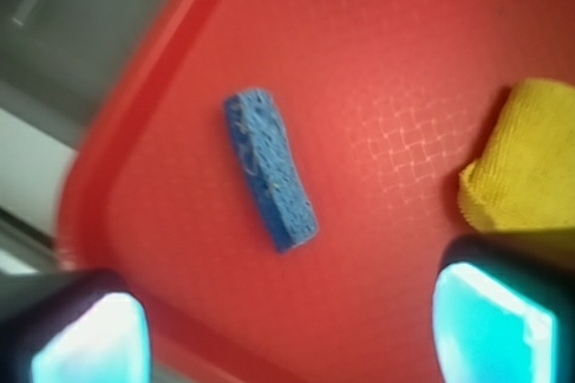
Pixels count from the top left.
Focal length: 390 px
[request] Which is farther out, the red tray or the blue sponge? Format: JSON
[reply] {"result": "red tray"}
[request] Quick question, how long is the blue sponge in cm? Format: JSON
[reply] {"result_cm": 6.6}
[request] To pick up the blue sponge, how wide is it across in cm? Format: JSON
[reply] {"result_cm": 2.0}
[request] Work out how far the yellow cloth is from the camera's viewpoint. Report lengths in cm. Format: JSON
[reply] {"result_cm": 17.0}
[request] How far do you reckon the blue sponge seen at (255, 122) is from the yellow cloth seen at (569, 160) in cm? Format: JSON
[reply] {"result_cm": 14.2}
